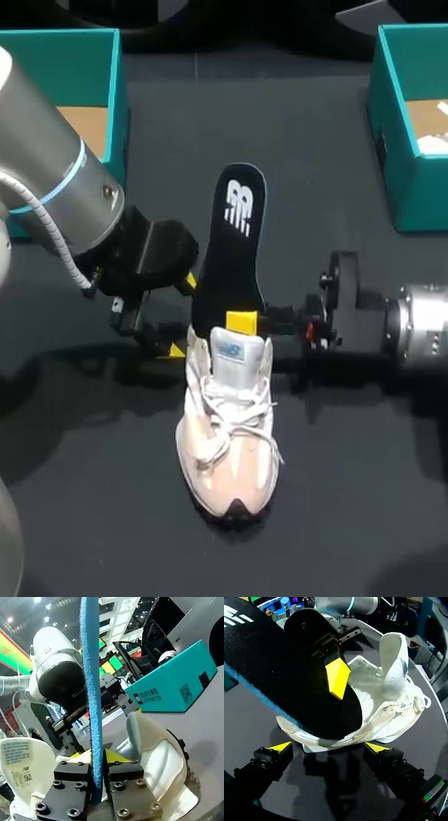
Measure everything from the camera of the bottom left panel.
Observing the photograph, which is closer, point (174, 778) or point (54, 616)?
point (174, 778)

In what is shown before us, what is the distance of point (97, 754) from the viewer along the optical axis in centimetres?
7.9

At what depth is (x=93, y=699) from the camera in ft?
0.241

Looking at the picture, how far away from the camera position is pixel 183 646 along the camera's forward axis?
1.642 m

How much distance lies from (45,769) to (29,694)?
53.6cm

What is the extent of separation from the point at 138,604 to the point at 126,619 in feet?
4.730

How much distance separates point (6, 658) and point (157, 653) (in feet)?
21.406

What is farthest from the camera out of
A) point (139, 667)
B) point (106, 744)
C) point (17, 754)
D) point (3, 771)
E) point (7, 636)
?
point (7, 636)

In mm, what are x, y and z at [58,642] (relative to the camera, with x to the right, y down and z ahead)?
(-109, -140, 212)

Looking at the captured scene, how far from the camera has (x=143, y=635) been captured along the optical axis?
2.480 m

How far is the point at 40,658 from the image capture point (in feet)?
0.672

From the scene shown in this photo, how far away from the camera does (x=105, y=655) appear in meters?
7.268

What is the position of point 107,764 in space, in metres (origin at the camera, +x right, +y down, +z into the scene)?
(-0.002, 0.041, 0.082)

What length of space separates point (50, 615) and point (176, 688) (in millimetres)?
6305

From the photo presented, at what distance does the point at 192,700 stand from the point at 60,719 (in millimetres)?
342

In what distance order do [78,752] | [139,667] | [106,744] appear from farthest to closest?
[139,667] → [106,744] → [78,752]

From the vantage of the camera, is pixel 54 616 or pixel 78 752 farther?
pixel 54 616

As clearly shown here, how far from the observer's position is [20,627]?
3424mm

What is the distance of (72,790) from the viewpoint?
5.8 cm

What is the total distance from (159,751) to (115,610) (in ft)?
25.262

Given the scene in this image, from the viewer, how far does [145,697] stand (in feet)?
1.528

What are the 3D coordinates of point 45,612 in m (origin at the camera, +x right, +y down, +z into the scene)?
(-2.827, -4.374, 3.575)
